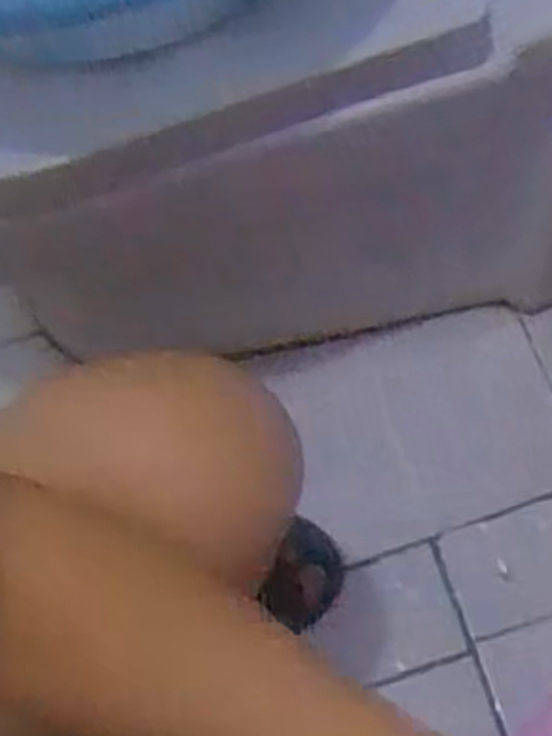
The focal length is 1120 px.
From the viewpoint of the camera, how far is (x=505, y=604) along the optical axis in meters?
0.980

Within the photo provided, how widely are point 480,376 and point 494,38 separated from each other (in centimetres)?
47.3

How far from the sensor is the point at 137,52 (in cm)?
61.6

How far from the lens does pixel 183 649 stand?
1.376 feet

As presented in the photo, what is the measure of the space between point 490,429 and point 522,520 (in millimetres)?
92

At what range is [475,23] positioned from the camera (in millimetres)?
639

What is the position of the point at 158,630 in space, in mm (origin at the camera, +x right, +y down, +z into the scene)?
(-43, 97, 419)

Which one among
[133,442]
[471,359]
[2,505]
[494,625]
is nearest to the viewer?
[2,505]

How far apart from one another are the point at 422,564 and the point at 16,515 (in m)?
0.636

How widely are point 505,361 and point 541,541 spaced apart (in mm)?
178

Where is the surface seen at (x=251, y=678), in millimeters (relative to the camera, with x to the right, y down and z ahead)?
(-9, 115, 419)

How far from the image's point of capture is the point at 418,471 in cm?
103.5

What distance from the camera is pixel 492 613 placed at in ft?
3.195

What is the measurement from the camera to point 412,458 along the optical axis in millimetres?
1039

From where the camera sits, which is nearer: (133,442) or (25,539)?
(25,539)

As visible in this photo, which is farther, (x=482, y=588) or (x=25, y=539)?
(x=482, y=588)

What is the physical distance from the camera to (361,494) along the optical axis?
102.2 cm

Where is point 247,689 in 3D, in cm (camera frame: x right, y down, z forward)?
(-1.0, 11.9, 41.9)

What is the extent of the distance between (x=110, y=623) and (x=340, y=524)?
60.4 cm

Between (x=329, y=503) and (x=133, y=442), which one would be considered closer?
(x=133, y=442)

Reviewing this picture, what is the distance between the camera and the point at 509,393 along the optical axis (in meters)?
1.060

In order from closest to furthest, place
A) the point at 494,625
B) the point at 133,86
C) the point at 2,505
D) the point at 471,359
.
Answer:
the point at 2,505, the point at 133,86, the point at 494,625, the point at 471,359
